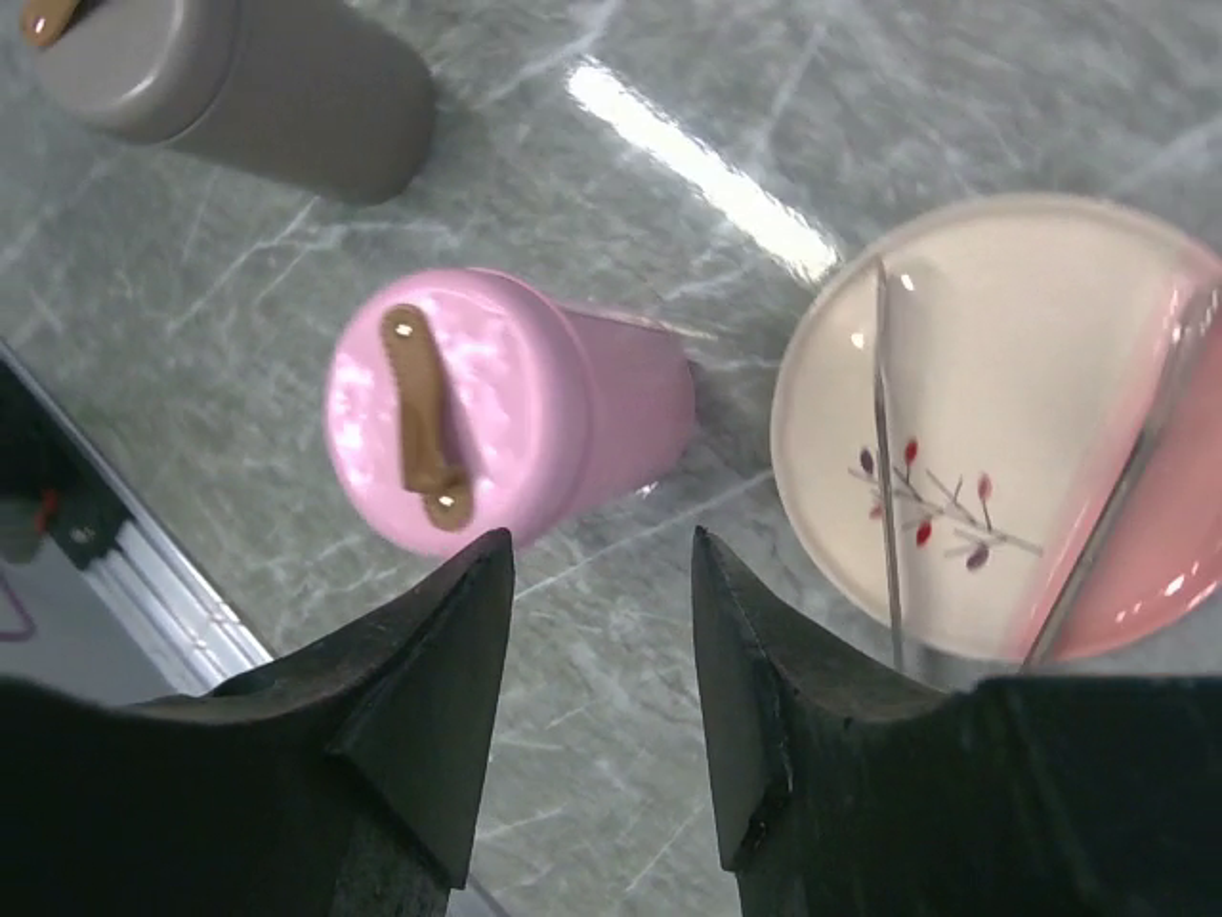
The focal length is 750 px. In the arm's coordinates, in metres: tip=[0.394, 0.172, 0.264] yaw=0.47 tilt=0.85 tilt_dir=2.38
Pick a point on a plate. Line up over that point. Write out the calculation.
Plate: at (1037, 300)
Going straight down, the gripper lands at: (797, 452)
Error right in the image ≈ 0.104 m
Error up in the image ≈ 0.070 m
Image right, in the arm's axes = (cos(yaw), sin(yaw)) = (cos(0.47), sin(0.47)) = (0.892, 0.453)
Image up, in the arm's axes = (-sin(yaw), cos(yaw)) = (-0.453, 0.892)
Move = error right × image right + error up × image up = 0.104 × (0.892, 0.453) + 0.070 × (-0.453, 0.892) = (0.061, 0.110) m
Goal = tip + move = (0.394, 0.172) + (0.061, 0.110) = (0.455, 0.282) m
Length of the move = √(0.061² + 0.110²) = 0.126 m
Lined up before moving (within 0.02 m)? 0.126 ≥ 0.02, so no
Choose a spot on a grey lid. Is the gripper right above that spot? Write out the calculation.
Grey lid: at (138, 67)
Going straight down, the gripper lands at: (797, 452)
Error right in the image ≈ -0.239 m
Error up in the image ≈ 0.162 m
Image right, in the arm's axes = (cos(yaw), sin(yaw)) = (cos(0.47), sin(0.47)) = (0.892, 0.453)
Image up, in the arm's axes = (-sin(yaw), cos(yaw)) = (-0.453, 0.892)
Move = error right × image right + error up × image up = -0.239 × (0.892, 0.453) + 0.162 × (-0.453, 0.892) = (-0.287, 0.036) m
Goal = tip + move = (0.394, 0.172) + (-0.287, 0.036) = (0.107, 0.208) m
Length of the move = √((-0.287)² + 0.036²) = 0.289 m
Lined up (within 0.02 m)? 0.289 ≥ 0.02, so no
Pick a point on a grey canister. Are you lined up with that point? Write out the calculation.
Grey canister: at (287, 90)
Going straight down, the gripper lands at: (797, 452)
Error right in the image ≈ -0.219 m
Error up in the image ≈ 0.170 m
Image right, in the arm's axes = (cos(yaw), sin(yaw)) = (cos(0.47), sin(0.47)) = (0.892, 0.453)
Image up, in the arm's axes = (-sin(yaw), cos(yaw)) = (-0.453, 0.892)
Move = error right × image right + error up × image up = -0.219 × (0.892, 0.453) + 0.170 × (-0.453, 0.892) = (-0.272, 0.052) m
Goal = tip + move = (0.394, 0.172) + (-0.272, 0.052) = (0.122, 0.224) m
Length of the move = √((-0.272)² + 0.052²) = 0.277 m
Lined up (within 0.02 m)? 0.277 ≥ 0.02, so no
